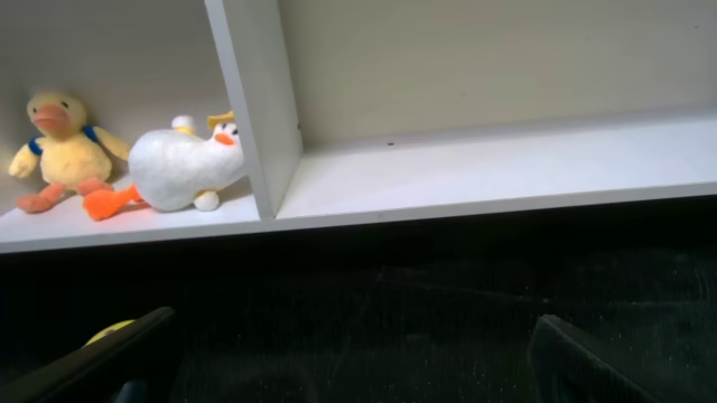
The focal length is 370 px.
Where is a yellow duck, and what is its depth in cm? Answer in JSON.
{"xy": [75, 166], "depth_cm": 39.9}
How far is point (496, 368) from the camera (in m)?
0.26
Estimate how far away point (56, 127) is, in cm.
38.9
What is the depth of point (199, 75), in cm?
41.9
